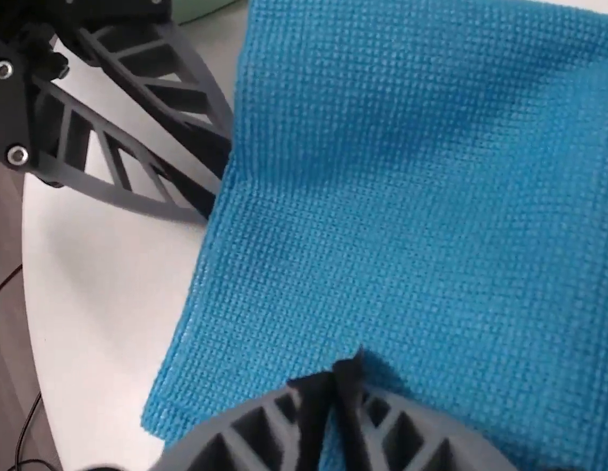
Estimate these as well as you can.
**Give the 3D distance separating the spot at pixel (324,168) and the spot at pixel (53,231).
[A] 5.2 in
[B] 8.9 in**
A

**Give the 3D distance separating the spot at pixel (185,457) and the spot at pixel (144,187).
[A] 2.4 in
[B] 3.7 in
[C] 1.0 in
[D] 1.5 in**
B

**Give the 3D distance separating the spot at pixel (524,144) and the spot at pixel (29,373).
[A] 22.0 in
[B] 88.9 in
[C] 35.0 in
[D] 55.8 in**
D

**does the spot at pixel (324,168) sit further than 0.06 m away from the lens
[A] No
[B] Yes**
B

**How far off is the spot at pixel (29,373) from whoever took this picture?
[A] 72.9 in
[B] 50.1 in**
B

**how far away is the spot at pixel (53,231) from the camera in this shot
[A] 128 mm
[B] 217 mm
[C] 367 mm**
B

